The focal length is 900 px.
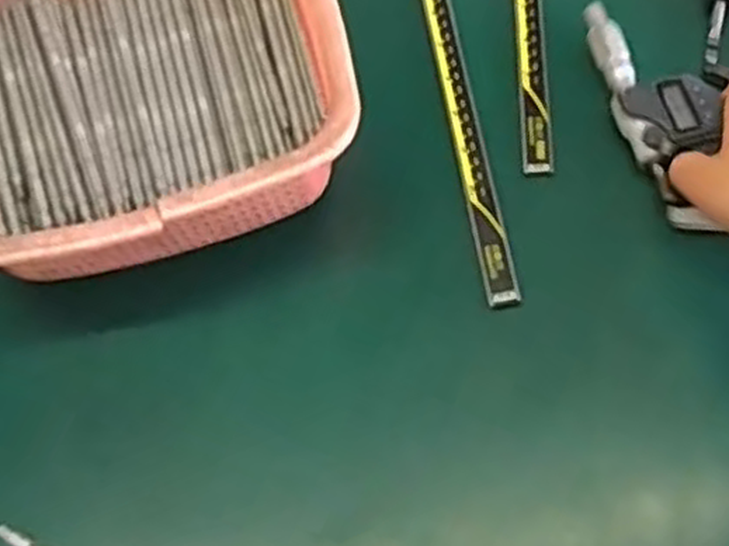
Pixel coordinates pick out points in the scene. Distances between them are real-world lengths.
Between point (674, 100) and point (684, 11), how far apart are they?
8.0 cm

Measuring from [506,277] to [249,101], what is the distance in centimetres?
15.8

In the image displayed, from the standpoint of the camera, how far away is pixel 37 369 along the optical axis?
1.542ft

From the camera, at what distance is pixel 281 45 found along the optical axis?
488 millimetres

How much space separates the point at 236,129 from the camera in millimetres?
460

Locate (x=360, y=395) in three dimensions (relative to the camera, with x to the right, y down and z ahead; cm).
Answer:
(-0.1, 6.2, 45.4)

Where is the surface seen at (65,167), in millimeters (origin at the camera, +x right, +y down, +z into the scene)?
(-140, -50, 446)

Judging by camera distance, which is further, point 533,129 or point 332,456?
point 533,129

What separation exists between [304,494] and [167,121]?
19.6 centimetres

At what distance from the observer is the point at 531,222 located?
0.465 m

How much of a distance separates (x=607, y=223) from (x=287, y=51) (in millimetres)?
192

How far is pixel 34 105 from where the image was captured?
1.531ft

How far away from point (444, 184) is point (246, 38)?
0.429ft

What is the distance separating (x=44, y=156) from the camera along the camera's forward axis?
1.487ft

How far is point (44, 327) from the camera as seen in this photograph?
1.561ft

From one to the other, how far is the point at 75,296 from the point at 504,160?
0.770 ft

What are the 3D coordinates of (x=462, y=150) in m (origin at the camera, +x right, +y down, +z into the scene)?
(0.055, -0.067, 0.491)

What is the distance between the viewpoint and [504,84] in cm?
50.7

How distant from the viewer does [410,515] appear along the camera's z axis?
42.5cm
